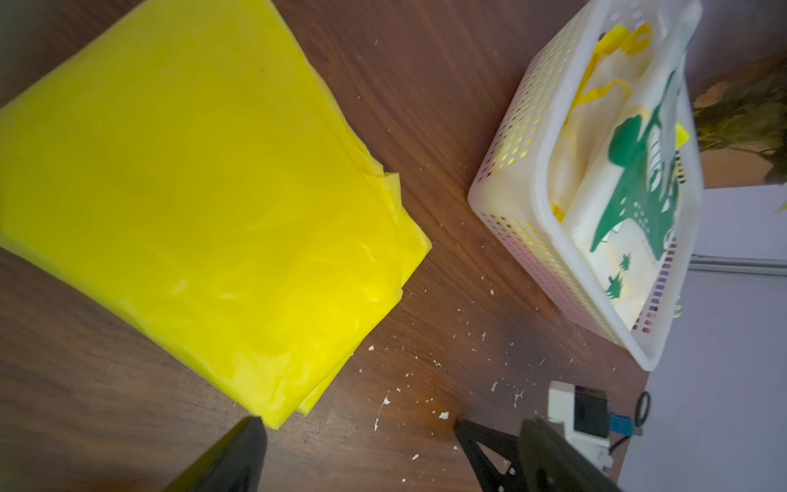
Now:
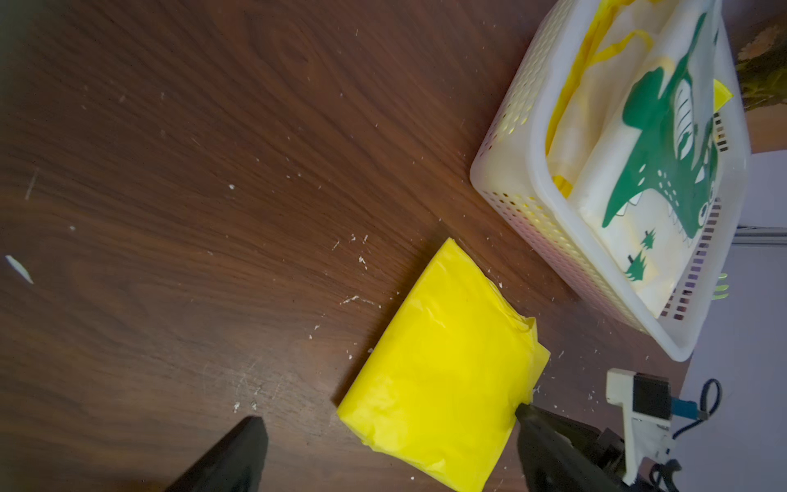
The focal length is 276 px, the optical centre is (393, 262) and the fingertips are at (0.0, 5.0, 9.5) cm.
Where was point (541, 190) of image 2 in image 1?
[542, 218]
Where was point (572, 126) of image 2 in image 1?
[562, 159]
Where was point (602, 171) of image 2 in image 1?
[591, 203]
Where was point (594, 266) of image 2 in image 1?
[580, 285]
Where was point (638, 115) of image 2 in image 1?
[621, 155]
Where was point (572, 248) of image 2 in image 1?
[561, 268]
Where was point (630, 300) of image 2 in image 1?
[609, 315]
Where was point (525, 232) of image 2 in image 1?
[517, 252]
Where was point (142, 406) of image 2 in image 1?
[137, 394]
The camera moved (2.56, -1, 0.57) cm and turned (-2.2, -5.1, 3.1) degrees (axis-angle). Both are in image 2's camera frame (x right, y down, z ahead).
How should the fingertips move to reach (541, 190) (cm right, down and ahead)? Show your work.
In image 1: (542, 218)
Lens distortion: small
Corrected for the turn = (542, 218) rotated by (2.2, 5.1, -3.1) degrees = (574, 195)
Shift in x = 574 - 541 = 33 px
Pixels from centre = 574 - 393 = 181 px
Depth = (focal length * move right - pixels from centre * move ahead) / shift = (276 * 2.56 - 181 * 0.57) / 33 = (706.56 - 103.17) / 33 = 603.39 / 33 = 18.3 cm
Right of the camera ~ 9.8 cm
Down from the camera ~ -4.5 cm
Offset = (right, down, depth) - fingertips = (9.8, -4.5, 18.3) - (0.0, 5.0, 9.5) = (9.8, -9.5, 8.8) cm
Would the fingertips close on that exact spot? no
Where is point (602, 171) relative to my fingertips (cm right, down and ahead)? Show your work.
In image 1: (591, 203)
Lens distortion: small
Corrected for the turn = (591, 203) rotated by (2.2, 5.1, -3.1) degrees = (629, 175)
Shift in x = 629 - 602 = 27 px
Pixels from centre = 629 - 393 = 236 px
Depth = (focal length * move right - pixels from centre * move ahead) / shift = (276 * 2.56 - 236 * 0.57) / 27 = (706.56 - 134.52) / 27 = 572.04 / 27 = 21.2 cm
Right of the camera ~ 16.1 cm
Down from the camera ~ -6.6 cm
Offset = (right, down, depth) - fingertips = (16.1, -6.6, 21.2) - (0.0, 5.0, 9.5) = (16.1, -11.6, 11.7) cm
Would the fingertips close on that exact spot? no
